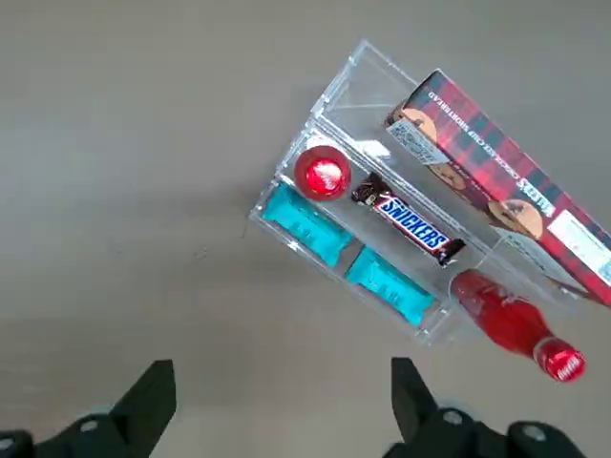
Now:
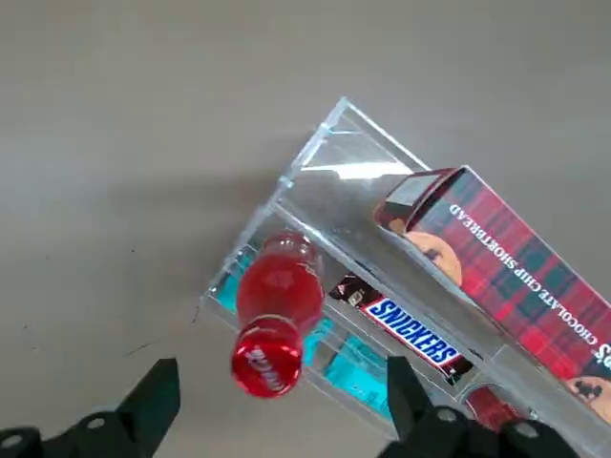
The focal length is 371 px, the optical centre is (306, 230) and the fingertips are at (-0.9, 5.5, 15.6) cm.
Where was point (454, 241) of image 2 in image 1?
[431, 114]
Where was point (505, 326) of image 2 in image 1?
[463, 168]
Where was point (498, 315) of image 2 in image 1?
[459, 160]
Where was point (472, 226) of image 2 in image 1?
[442, 105]
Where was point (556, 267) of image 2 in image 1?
[493, 130]
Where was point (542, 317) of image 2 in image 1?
[486, 162]
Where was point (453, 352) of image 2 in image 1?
[443, 239]
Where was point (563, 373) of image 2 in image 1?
[500, 198]
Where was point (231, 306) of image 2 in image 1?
[273, 217]
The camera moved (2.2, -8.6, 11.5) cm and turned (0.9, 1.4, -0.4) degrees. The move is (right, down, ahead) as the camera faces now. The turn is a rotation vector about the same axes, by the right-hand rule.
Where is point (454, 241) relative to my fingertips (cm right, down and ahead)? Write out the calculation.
Same point in image 1: (431, 114)
Lens distortion: small
With the camera's turn undone = (431, 114) rotated by (-0.9, -1.4, 0.4) degrees = (421, 122)
Disparity in y = 122 - 241 = -119 px
Pixels from centre = 122 - 230 = -108 px
Depth = (focal length * move down - pixels from centre * move ahead) / disparity = (371 * (-8.6) - (-108) * 11.5) / (-119) = (-3190.6 - (-1242)) / (-119) = -1948.6 / (-119) = 16.4 cm
Right of the camera = (x - centre x) * depth / focal length = (454 - 306) * 16.4 / 371 = 6.5 cm
Down from the camera = (y - centre y) * depth / focal length = (241 - 230) * 16.4 / 371 = 0.5 cm
From the fingertips = (right, down, depth) - fingertips = (6.5, 0.5, 16.4) - (-0.9, 5.5, 15.6) = (7.4, -5.0, 0.8) cm
If I closed now, would that point be between the fingertips? no
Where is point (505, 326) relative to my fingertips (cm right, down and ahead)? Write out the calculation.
Same point in image 1: (463, 168)
Lens distortion: small
With the camera's turn undone = (463, 168) rotated by (-0.9, -1.4, 0.4) degrees = (452, 176)
Disparity in y = 176 - 326 = -150 px
Pixels from centre = 176 - 230 = -54 px
Depth = (focal length * move down - pixels from centre * move ahead) / disparity = (371 * (-8.6) - (-54) * 11.5) / (-150) = (-3190.6 - (-621)) / (-150) = -2569.6 / (-150) = 17.1 cm
Right of the camera = (x - centre x) * depth / focal length = (505 - 306) * 17.1 / 371 = 9.2 cm
Down from the camera = (y - centre y) * depth / focal length = (326 - 230) * 17.1 / 371 = 4.4 cm
From the fingertips = (right, down, depth) - fingertips = (9.2, 4.4, 17.1) - (-0.9, 5.5, 15.6) = (10.1, -1.1, 1.5) cm
If I closed now, would that point be between the fingertips? no
